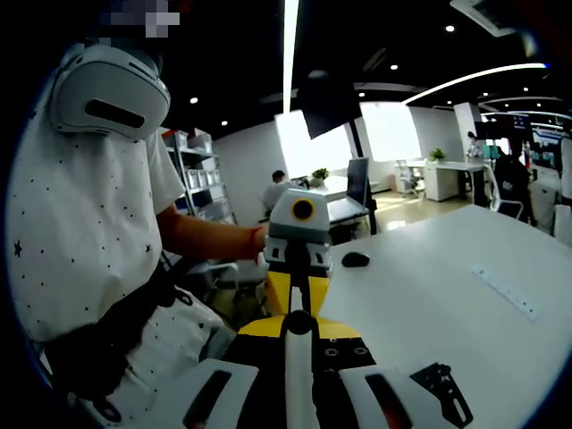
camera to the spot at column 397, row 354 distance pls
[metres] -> 0.278 m
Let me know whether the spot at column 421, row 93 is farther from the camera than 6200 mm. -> no
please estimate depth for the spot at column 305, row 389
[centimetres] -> 26.4 cm
